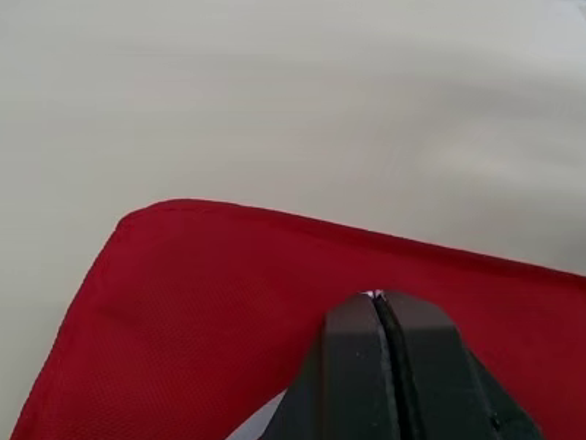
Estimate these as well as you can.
Query: Quick one: depth of the surface at <252, 234>?
Result: roughly 12.2 cm
Query: Quick one: depth of the surface at <104, 410>?
Result: roughly 9.3 cm
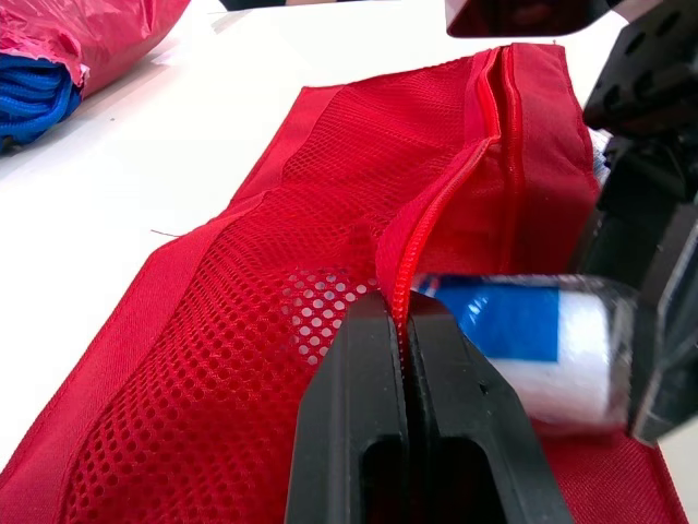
Query: Quick one: depth of the surface at <532, 299>?
Result: roughly 9.6 cm
Query: Quick one: depth of the surface at <135, 326>?
Result: roughly 14.9 cm
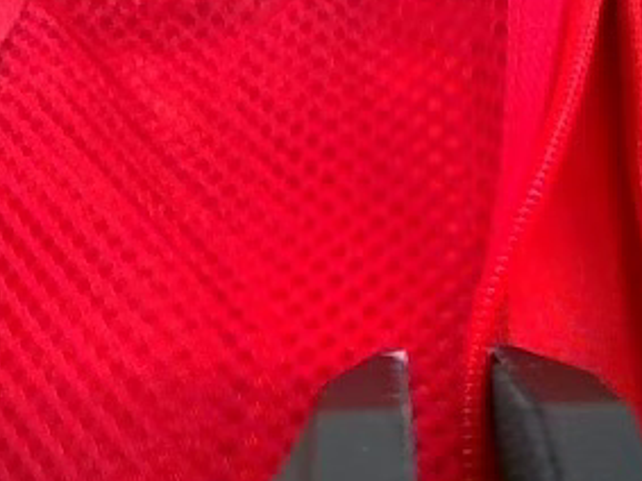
Query: Quick one: depth of the surface at <352, 284>?
Result: roughly 11.7 cm
Query: Quick one: depth of the surface at <425, 346>?
Result: roughly 11.0 cm
